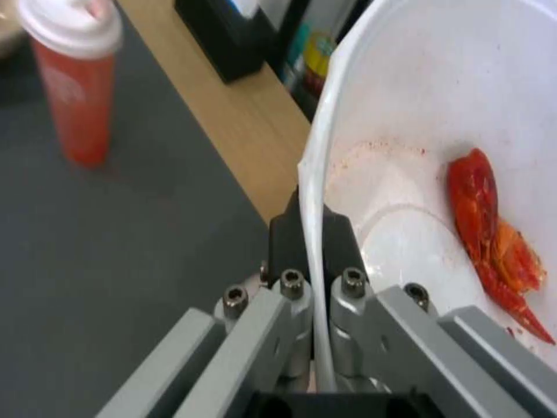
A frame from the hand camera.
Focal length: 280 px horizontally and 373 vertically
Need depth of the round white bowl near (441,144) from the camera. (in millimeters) 203 millimeters
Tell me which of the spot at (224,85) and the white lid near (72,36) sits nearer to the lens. the white lid near (72,36)
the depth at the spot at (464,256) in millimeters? 199 millimeters
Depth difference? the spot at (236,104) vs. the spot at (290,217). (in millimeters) 493 millimeters
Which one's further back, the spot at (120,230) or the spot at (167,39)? the spot at (167,39)
